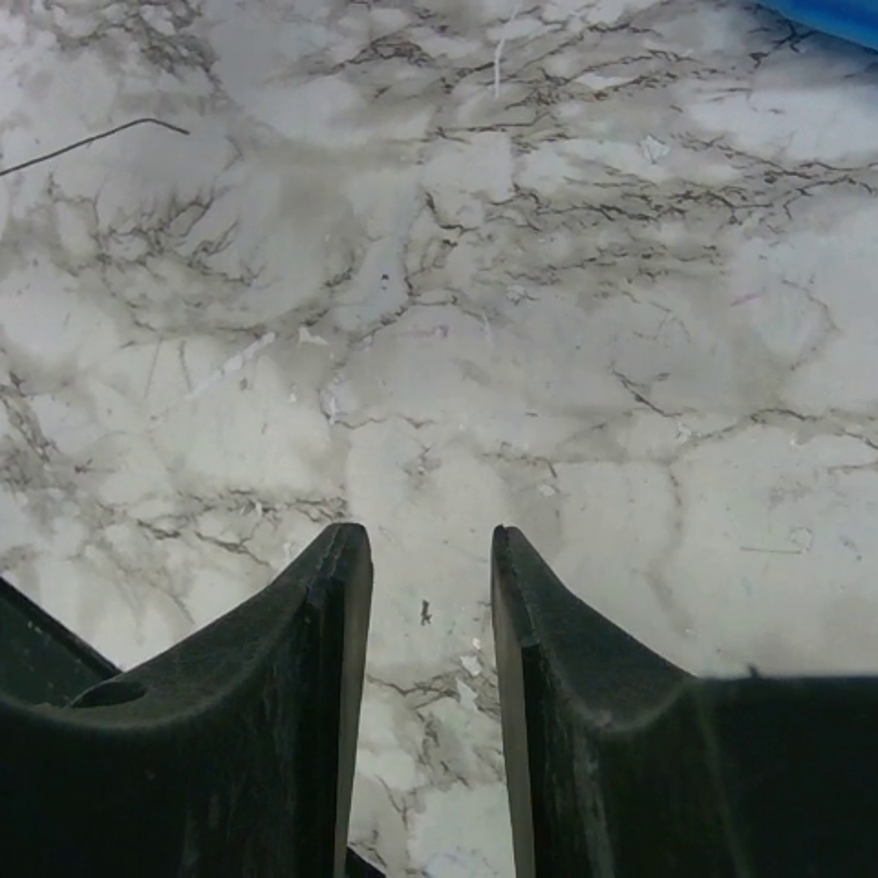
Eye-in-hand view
Straight-line range from the fingertips to the marble: 159 mm.
